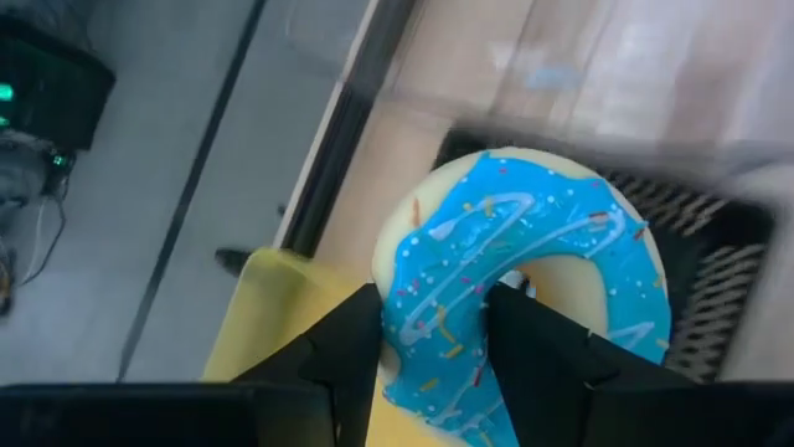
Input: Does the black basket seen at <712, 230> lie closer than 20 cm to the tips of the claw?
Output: Yes
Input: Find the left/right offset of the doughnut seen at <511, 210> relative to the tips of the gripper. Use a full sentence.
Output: The arm's lateral step to align the jaws with the doughnut seen at <511, 210> is 1.6 cm right.
